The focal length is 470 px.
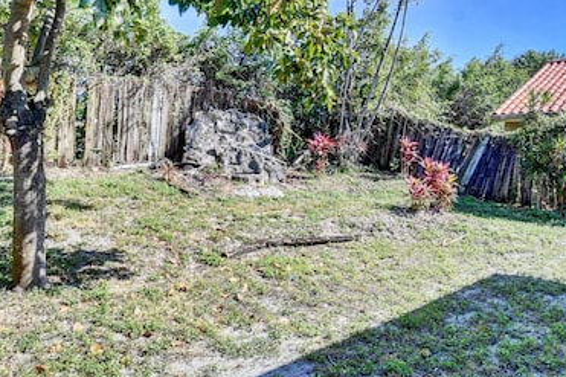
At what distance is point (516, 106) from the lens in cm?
1166

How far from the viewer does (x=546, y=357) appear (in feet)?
9.54

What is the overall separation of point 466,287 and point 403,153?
242 inches

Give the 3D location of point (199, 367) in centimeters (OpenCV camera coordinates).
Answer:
(-49, 103, 283)

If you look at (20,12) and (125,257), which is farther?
(125,257)

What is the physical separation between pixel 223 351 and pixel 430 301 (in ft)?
5.77

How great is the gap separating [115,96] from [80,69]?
0.68 metres

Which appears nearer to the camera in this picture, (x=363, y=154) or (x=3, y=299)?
(x=3, y=299)

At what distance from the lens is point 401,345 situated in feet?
10.1

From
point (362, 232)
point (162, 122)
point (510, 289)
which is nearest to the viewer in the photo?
point (510, 289)

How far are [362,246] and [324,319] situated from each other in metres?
1.83

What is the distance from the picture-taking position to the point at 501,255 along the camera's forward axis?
5.14 m

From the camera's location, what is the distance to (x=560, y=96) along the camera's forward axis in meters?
11.6

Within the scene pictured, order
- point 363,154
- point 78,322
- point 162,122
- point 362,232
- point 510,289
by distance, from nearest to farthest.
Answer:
1. point 78,322
2. point 510,289
3. point 362,232
4. point 162,122
5. point 363,154

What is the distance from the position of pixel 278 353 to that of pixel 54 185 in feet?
14.4

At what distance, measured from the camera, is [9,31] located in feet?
11.1

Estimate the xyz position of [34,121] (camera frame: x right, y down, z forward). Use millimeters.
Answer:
(-1818, -499, 3447)

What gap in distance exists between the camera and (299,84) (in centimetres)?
375

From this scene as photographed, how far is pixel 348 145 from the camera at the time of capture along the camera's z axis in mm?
10097

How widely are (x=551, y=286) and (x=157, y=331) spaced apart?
336 cm

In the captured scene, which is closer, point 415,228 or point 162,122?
point 415,228

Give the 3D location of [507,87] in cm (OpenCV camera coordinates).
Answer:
(970, -438, 1989)

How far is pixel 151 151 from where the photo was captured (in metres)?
8.42
